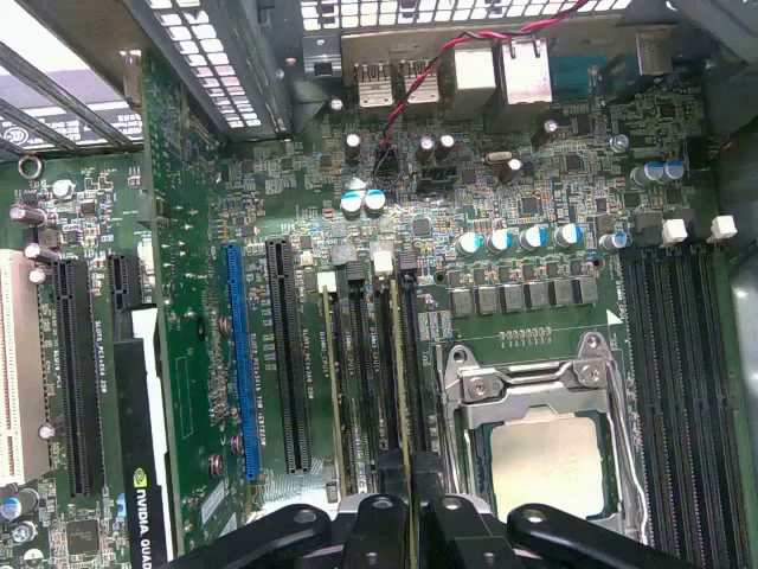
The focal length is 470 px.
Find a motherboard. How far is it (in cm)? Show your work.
Location: (340, 307)
Endpoints: (36, 314), (729, 313)
Size in pixels = sqrt((729 - 36)^2 + (314 - 313)^2) = 693 px
Physical size: about 28.1 cm
Depth = focal length * physical size / size in pixels = 470 * 28.1 / 693 = 19.1 cm
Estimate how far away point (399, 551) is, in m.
0.089
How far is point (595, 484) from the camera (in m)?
0.184
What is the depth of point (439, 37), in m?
0.163
